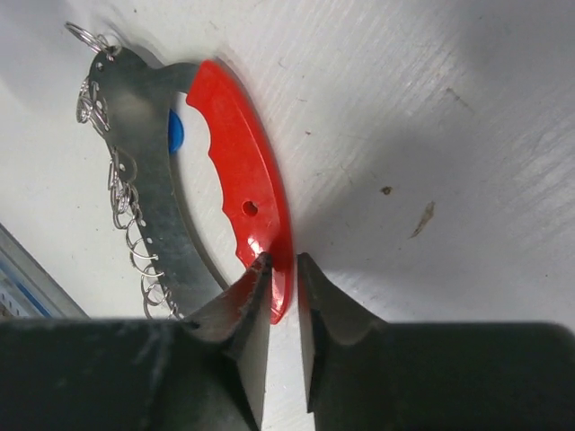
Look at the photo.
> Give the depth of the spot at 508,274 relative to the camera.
11.5 centimeters
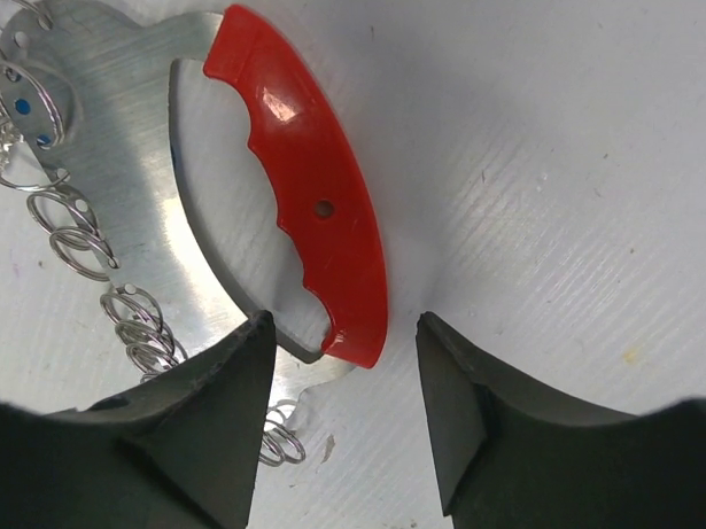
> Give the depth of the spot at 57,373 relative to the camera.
17.1 centimeters
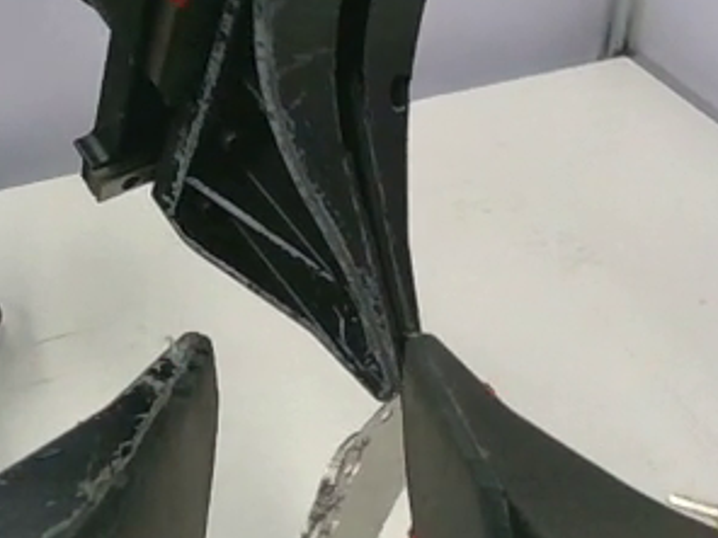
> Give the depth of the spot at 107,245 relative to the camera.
76.0 centimeters
